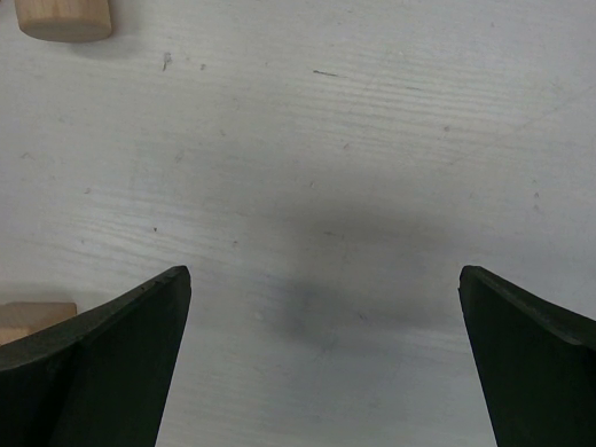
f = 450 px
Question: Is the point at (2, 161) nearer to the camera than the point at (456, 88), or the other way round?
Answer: the point at (456, 88)

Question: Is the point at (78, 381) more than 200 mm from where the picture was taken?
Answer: no

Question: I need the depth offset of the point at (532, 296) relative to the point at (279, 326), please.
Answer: about -79 mm

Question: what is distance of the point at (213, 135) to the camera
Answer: about 179 mm

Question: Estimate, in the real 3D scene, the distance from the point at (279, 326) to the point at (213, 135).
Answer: about 81 mm

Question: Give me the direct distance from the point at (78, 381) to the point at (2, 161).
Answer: about 143 mm

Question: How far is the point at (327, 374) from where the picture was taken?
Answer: about 188 mm

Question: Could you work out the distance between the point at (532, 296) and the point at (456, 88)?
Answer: about 90 mm

